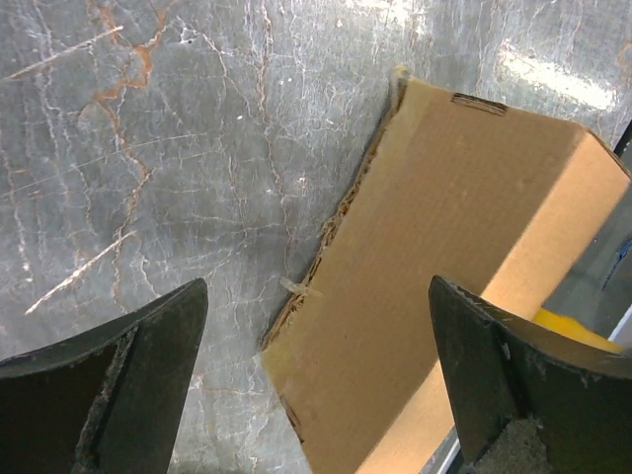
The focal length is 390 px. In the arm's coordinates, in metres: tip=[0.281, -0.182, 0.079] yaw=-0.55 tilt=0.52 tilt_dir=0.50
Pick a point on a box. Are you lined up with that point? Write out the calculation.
Box: at (486, 195)
Going straight down, the gripper lands at: (283, 220)
Error right in the image ≈ 0.065 m
Error up in the image ≈ 0.033 m
Image right, in the arm's axes = (cos(yaw), sin(yaw)) = (cos(-0.55), sin(-0.55)) = (0.853, -0.523)
Image up, in the arm's axes = (-sin(yaw), cos(yaw)) = (0.523, 0.853)
Move = error right × image right + error up × image up = 0.065 × (0.853, -0.523) + 0.033 × (0.523, 0.853) = (0.073, -0.006) m
Goal = tip + move = (0.281, -0.182) + (0.073, -0.006) = (0.354, -0.188) m
Distance to move = √(0.073² + (-0.006)²) = 0.073 m
Lined up (within 0.02 m)? 0.073 ≥ 0.02, so no
